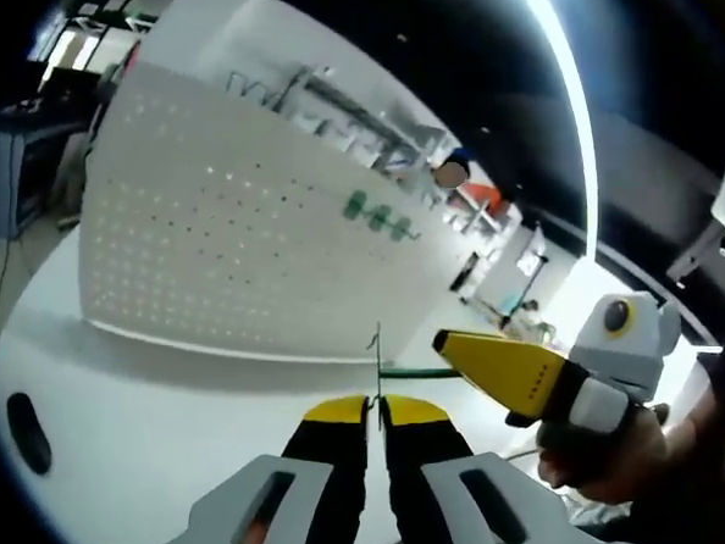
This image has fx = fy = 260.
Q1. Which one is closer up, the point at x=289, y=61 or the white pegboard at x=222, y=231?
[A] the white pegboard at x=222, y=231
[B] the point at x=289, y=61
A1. A

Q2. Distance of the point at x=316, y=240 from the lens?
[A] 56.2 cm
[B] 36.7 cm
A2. B

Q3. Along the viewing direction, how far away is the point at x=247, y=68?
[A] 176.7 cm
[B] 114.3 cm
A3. A

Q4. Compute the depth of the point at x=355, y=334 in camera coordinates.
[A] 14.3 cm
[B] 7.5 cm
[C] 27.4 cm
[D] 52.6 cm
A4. D

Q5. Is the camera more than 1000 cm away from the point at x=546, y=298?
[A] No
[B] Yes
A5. A

